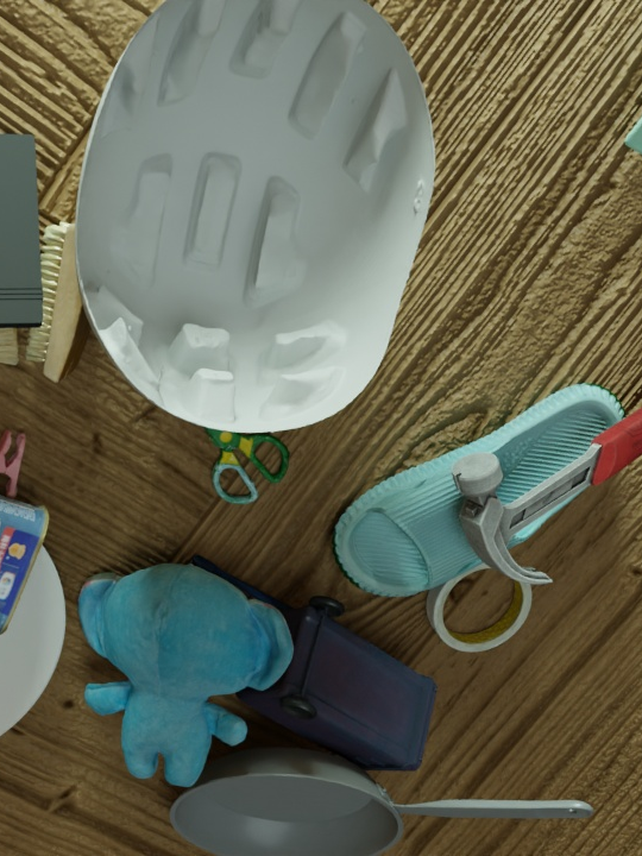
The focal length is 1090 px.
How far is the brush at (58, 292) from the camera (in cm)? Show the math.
Edges: (71, 222), (47, 378)
True size parallel to the image plane: about 11.2 cm
Apparent size = sqrt((71 - 47)^2 + (378 - 222)^2) = 158 px
Distance = focal length * true size / apparent size = 1090 * 11.2 / 158 = 77.3 cm
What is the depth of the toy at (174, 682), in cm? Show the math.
Edges: (185, 564), (185, 788)
True size parallel to the image plane: about 18.1 cm
Apparent size = 788 - 564 = 224 px
Distance = focal length * true size / apparent size = 1090 * 18.1 / 224 = 88.1 cm
